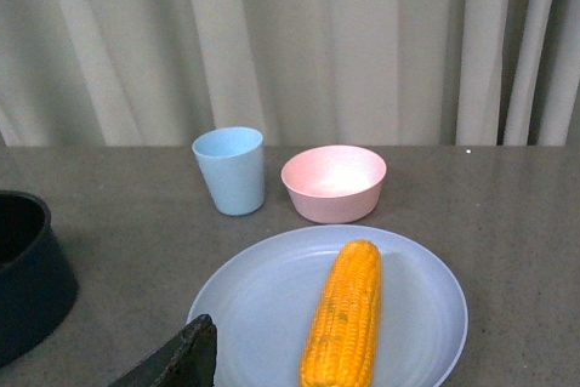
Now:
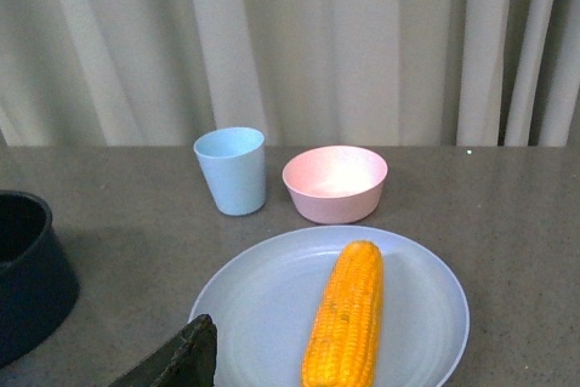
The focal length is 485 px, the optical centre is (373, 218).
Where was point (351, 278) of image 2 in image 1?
[349, 277]
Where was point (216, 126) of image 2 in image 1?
[215, 126]
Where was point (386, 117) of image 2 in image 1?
[385, 116]
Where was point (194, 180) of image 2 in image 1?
[193, 180]
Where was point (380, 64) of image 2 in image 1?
[379, 64]
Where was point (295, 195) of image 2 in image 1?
[294, 195]
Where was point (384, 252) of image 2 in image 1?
[382, 252]
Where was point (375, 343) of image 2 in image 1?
[373, 343]
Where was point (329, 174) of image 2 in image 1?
[328, 173]
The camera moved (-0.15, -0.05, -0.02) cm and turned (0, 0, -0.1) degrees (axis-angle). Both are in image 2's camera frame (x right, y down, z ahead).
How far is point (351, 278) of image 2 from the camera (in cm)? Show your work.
Same point in image 1: (349, 277)
Lens distortion: small
Corrected for the turn = (349, 277) rotated by (0, 0, 0.1) degrees = (349, 277)
Disparity in x = 349 - 351 = -2 px, too small to triangulate
Depth by eye ≈ 39.6 cm
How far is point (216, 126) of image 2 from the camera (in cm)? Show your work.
Same point in image 1: (215, 126)
Lens distortion: small
Corrected for the turn = (215, 126) rotated by (0, 0, 0.1) degrees = (215, 126)
Disparity in x = 215 - 216 = -1 px, too small to triangulate
Depth by eye ≈ 70.4 cm
